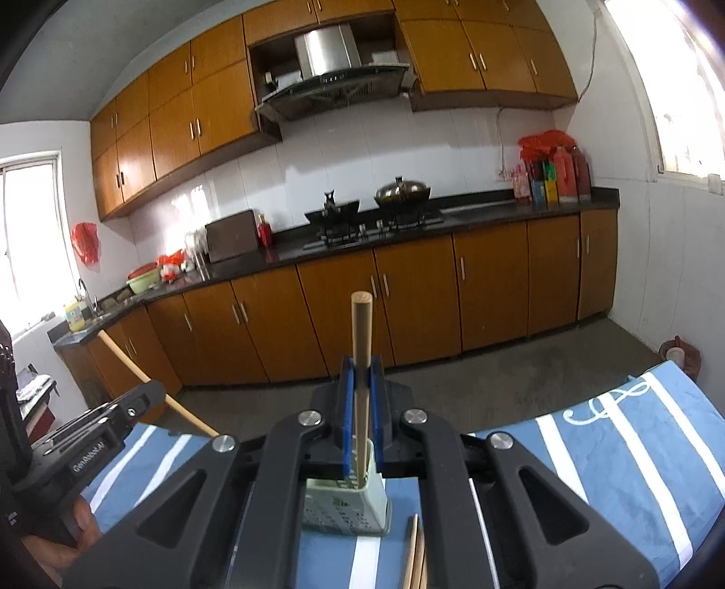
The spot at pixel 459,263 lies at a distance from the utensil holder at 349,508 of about 1.23 m.
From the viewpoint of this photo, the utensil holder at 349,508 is 0.20 m away.
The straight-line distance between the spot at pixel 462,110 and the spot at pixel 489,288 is 1.22 m.
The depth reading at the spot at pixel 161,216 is 1.80 m.
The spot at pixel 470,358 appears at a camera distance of 1.48 m.
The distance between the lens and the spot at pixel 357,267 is 1.31 m.
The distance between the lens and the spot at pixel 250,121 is 1.23 m.
